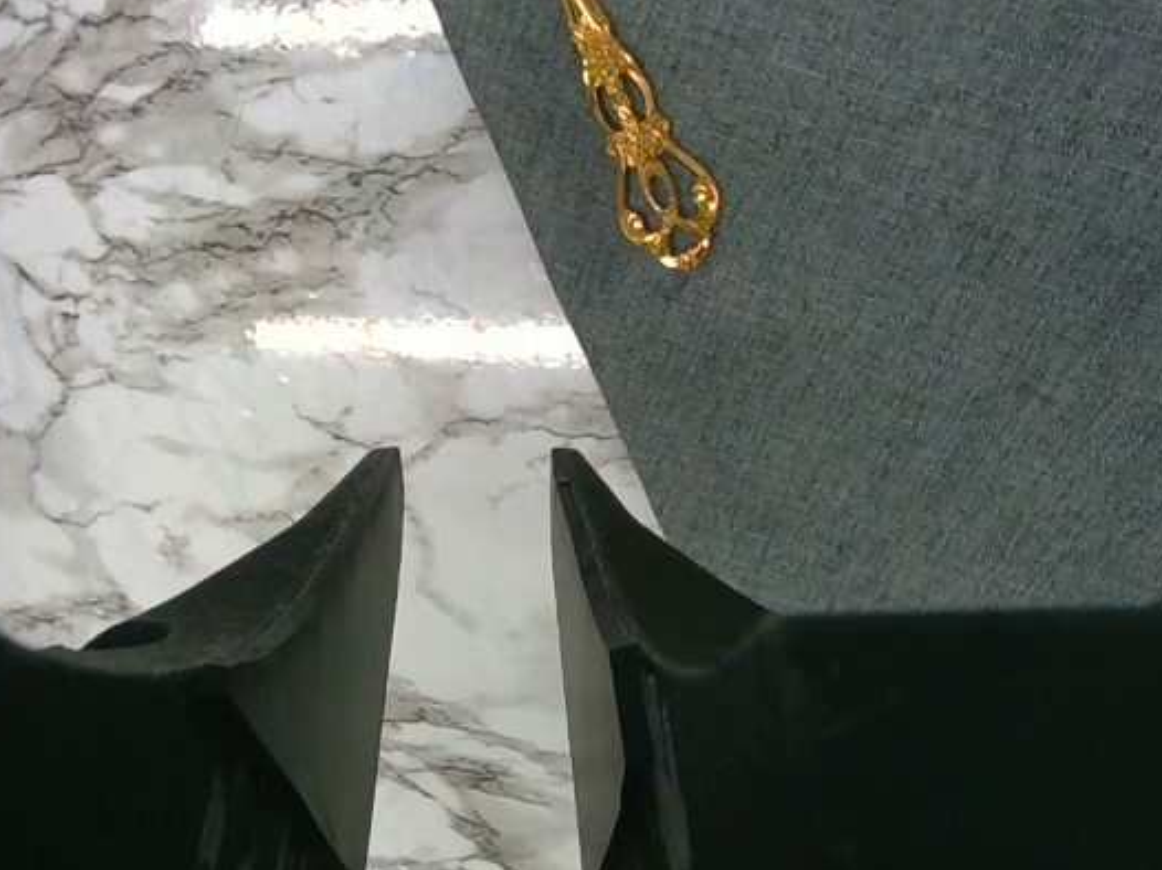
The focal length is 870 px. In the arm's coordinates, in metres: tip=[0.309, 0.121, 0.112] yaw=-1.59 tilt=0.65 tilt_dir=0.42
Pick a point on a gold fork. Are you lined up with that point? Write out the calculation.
Gold fork: at (619, 87)
Where the gripper would land if it went straight down: (587, 336)
Offset right in the picture: about 0.006 m
Offset up in the picture: about 0.063 m
Picture right, in the arm's axes = (cos(yaw), sin(yaw)) = (cos(-1.59), sin(-1.59)) = (-0.019, -1.000)
Picture up, in the arm's axes = (-sin(yaw), cos(yaw)) = (1.000, -0.019)
Move = offset right * picture right + offset up * picture up = 0.006 * (-0.019, -1.000) + 0.063 * (1.000, -0.019) = (0.063, -0.007) m
New position = tip + move = (0.309, 0.121) + (0.063, -0.007) = (0.372, 0.114) m
Distance to move = sqrt(0.063^2 + (-0.007)^2) = 0.063 m
Lined up (within 0.02 m)? 0.063 >= 0.02, so no
